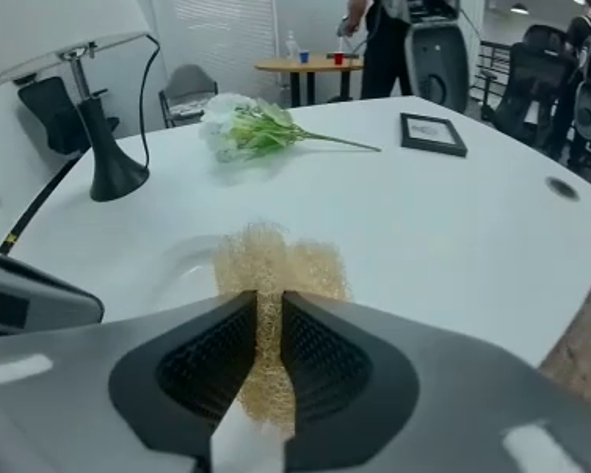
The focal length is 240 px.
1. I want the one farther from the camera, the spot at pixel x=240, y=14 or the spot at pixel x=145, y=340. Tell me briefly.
The spot at pixel x=240, y=14, I'd say.
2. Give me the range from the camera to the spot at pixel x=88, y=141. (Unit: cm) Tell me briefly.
Looks like 139 cm.
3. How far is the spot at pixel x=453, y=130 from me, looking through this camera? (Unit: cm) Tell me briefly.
Looks like 37 cm.
